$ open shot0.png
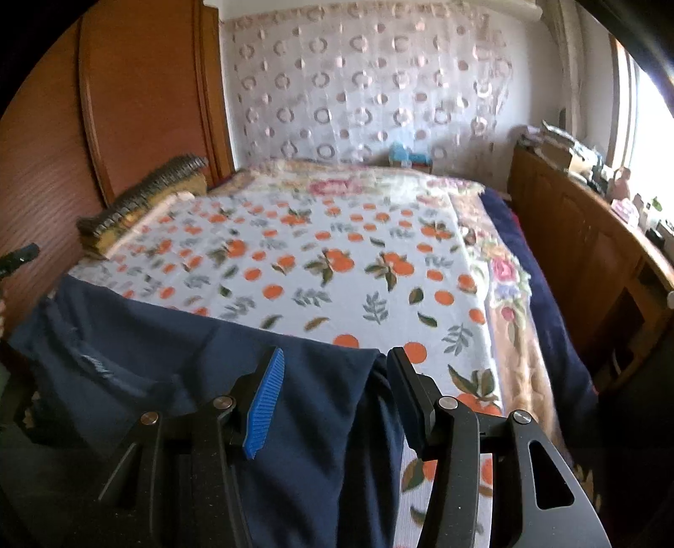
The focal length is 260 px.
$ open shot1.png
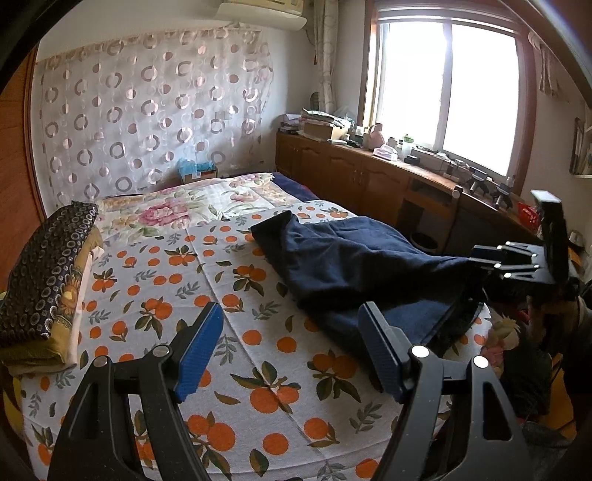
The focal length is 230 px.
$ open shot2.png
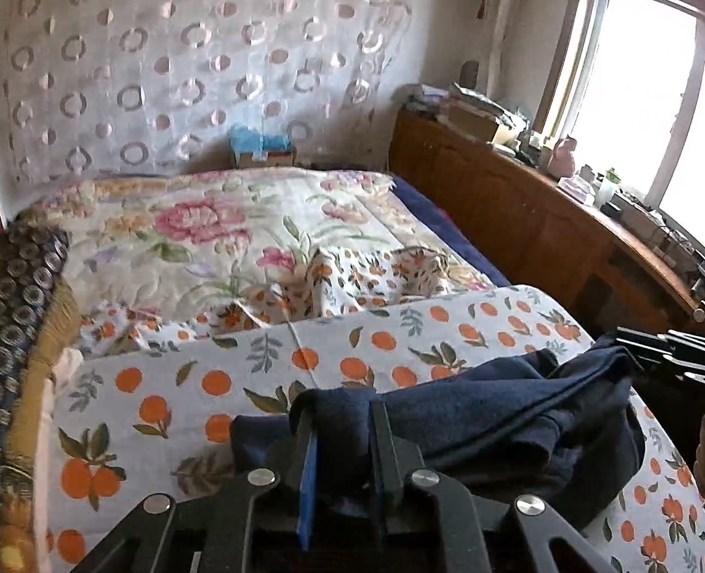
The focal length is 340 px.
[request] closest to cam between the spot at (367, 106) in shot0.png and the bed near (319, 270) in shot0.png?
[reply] bed near (319, 270) in shot0.png
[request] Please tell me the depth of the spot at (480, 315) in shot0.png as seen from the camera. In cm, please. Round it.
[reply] 21
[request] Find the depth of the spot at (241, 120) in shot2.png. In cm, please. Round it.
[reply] 163
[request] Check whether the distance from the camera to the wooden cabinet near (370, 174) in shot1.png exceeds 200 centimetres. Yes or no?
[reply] no
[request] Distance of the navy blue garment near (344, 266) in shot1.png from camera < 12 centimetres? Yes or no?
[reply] no
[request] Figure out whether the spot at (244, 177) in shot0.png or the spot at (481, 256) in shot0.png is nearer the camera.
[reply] spot at (481, 256) in shot0.png
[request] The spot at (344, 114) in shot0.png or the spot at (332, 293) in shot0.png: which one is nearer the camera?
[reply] spot at (332, 293) in shot0.png
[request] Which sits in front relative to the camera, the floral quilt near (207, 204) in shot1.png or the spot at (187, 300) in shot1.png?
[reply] spot at (187, 300) in shot1.png
